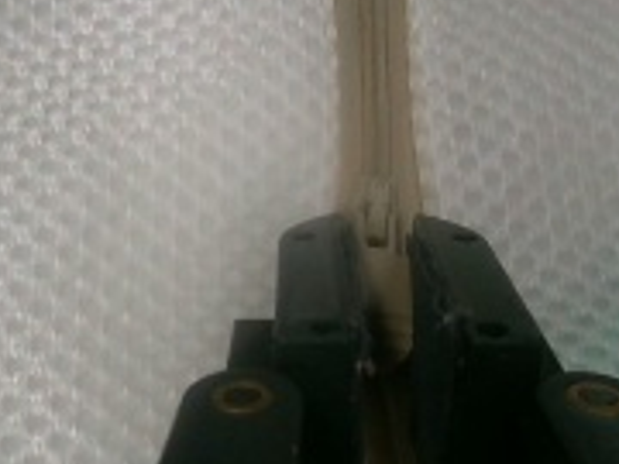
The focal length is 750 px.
Question: The zipper @ <366, 5> is how far from the camera? I need it in millimetres.
Answer: 115

Question: Measure how much further back the spot at pixel <294, 142> is relative to the spot at pixel <214, 417>. I need it in millimetres.
Answer: 38

Question: From the camera's point of view, is the spot at pixel <338, 359> or the spot at pixel <32, 458> farther away?
Answer: spot at pixel <32, 458>

Question: At what distance from the camera does the spot at pixel <569, 338> appear? I need it in millimetres.
Answer: 114

Question: how much further is the spot at pixel <53, 214> than the spot at pixel <441, 341> from the cam
I need it in millimetres.
Answer: 40

Question: What's the length of the vector from the spot at pixel <338, 359> to the zipper @ <366, 5>? I need it in millimetres.
Answer: 64

Question: Report the point-to-point distance between the spot at pixel <32, 458> and the spot at pixel <294, 142>. I need it in millimetres.
Answer: 58

Question: How far is the spot at pixel <569, 338> away from the spot at pixel <53, 214>? I need it in millimetres.
Answer: 81

